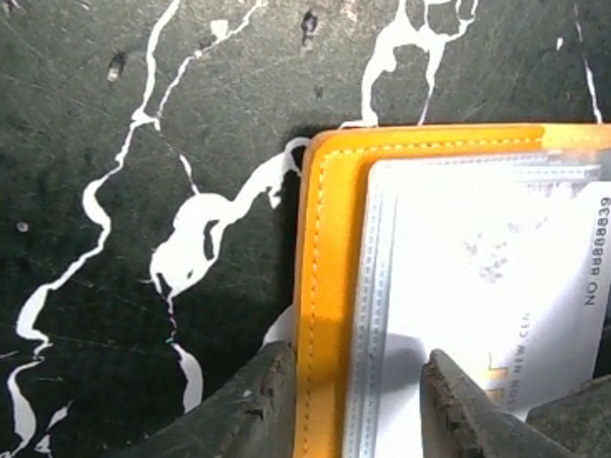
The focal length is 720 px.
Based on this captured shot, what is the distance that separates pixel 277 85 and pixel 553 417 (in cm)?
8.6

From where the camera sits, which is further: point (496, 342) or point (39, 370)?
point (496, 342)

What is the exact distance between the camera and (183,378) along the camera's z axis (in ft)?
0.47

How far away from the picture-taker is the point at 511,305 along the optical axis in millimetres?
154

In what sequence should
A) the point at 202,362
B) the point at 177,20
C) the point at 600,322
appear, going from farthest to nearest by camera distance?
the point at 600,322, the point at 202,362, the point at 177,20

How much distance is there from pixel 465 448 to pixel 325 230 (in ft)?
0.19

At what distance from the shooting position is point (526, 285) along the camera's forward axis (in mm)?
154

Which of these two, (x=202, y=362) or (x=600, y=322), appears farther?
(x=600, y=322)

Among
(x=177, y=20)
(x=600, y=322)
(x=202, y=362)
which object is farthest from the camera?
(x=600, y=322)

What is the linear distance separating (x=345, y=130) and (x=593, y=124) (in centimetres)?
6.5

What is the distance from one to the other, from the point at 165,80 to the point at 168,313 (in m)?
0.04

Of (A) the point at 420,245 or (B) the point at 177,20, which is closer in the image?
(B) the point at 177,20

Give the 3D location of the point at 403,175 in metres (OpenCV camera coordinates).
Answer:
(0.019, -0.010, 0.138)

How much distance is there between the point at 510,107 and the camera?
153mm

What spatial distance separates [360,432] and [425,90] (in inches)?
2.87

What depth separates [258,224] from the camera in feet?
0.45

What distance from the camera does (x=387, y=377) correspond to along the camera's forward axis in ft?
0.49

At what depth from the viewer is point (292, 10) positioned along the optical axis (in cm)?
12.8

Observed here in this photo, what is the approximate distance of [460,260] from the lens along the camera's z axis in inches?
5.79

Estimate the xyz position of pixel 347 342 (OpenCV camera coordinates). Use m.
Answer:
(0.009, 0.023, 0.147)

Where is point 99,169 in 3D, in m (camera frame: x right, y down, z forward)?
(-0.034, -0.010, 0.124)

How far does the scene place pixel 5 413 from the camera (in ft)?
0.43
